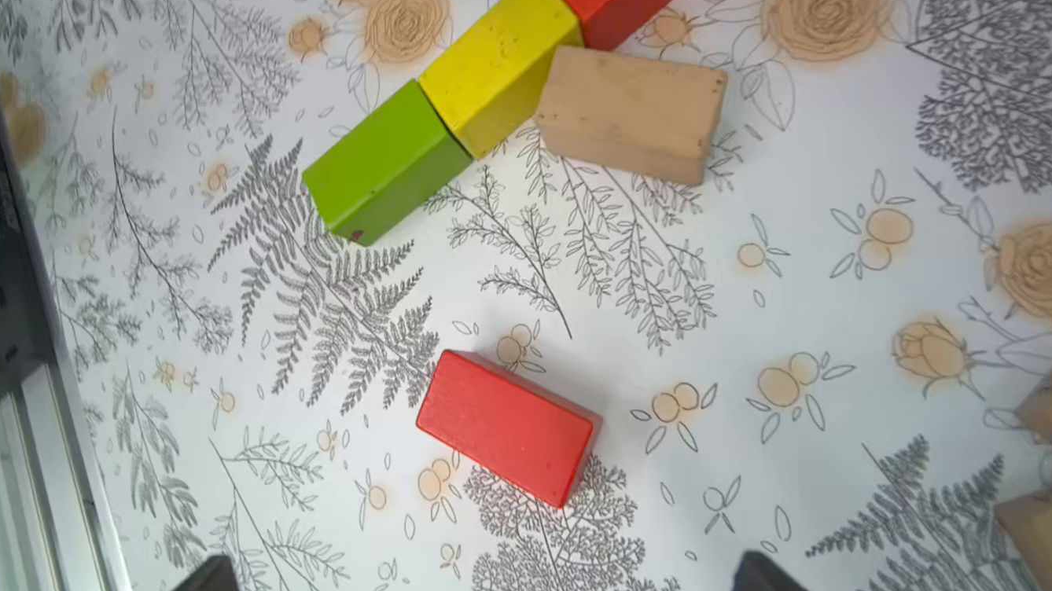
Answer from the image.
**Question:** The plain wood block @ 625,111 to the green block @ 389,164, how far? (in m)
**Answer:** It comes to 0.094 meters.

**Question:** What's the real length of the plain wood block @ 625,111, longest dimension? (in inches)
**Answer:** Maybe 2.4 inches.

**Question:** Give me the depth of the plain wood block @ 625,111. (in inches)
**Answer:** About 7.4 inches.

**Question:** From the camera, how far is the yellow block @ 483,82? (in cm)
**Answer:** Close to 21.0 centimeters.

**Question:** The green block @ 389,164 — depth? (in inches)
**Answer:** That's 8.6 inches.

